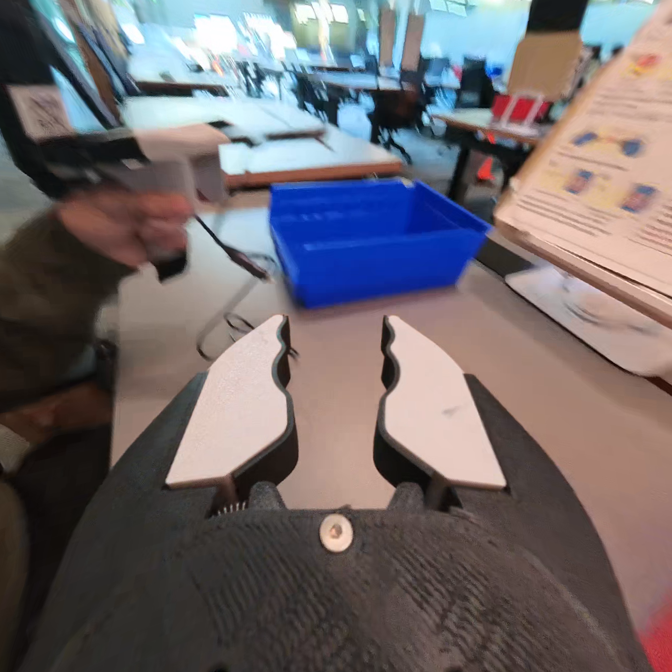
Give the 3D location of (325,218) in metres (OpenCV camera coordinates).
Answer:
(-0.020, -0.217, 0.521)

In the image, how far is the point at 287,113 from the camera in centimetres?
134.1

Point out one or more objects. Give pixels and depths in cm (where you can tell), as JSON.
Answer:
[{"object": "dark cable", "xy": [232, 250]}, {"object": "grey table", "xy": [473, 363], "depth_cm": 35.6}]

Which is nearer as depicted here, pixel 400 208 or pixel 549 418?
pixel 549 418

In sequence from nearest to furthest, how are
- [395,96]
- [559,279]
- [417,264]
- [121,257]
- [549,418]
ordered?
[121,257]
[549,418]
[417,264]
[559,279]
[395,96]

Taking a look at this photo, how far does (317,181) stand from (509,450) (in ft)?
2.884

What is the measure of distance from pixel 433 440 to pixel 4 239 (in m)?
2.791

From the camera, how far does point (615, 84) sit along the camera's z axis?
336 mm

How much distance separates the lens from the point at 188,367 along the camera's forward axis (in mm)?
322

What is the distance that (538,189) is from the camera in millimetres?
384

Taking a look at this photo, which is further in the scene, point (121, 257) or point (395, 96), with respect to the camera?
point (395, 96)

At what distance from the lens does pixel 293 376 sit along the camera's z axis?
1.063 ft

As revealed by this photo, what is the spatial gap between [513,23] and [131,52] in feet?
19.143

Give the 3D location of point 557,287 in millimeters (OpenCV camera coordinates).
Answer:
(381, -83, 485)

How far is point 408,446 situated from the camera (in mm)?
69

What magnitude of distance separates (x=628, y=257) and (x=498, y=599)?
1.393 ft

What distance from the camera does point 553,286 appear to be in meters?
0.484

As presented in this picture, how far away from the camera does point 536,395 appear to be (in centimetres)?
32.6
